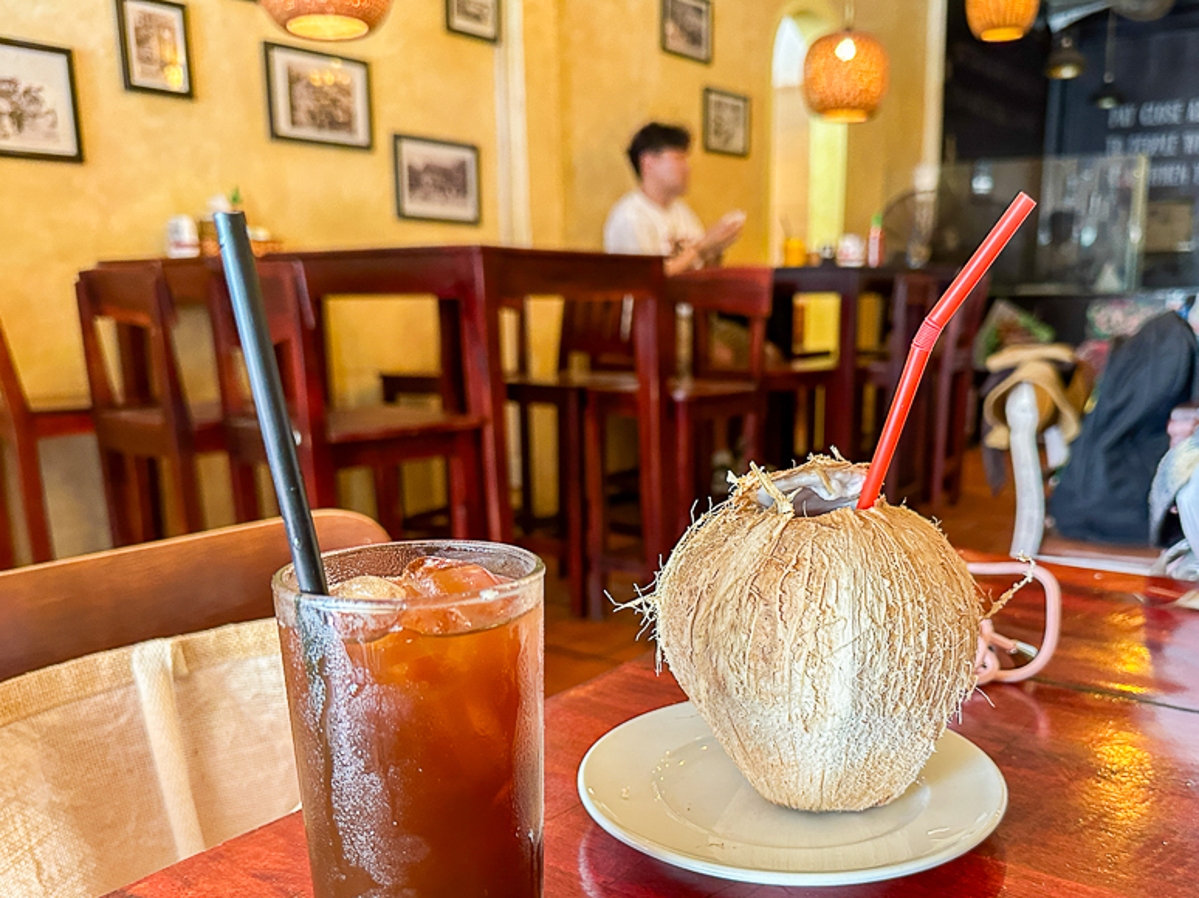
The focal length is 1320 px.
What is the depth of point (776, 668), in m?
0.46
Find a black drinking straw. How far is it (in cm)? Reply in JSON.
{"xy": [270, 401], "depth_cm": 37.9}
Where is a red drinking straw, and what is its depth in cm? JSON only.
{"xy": [933, 336], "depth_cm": 48.5}
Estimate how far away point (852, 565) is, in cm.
45.6
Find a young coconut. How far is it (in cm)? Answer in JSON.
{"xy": [820, 637], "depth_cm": 45.5}
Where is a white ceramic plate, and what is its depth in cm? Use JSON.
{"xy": [767, 838], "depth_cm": 48.2}
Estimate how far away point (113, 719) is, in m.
0.63
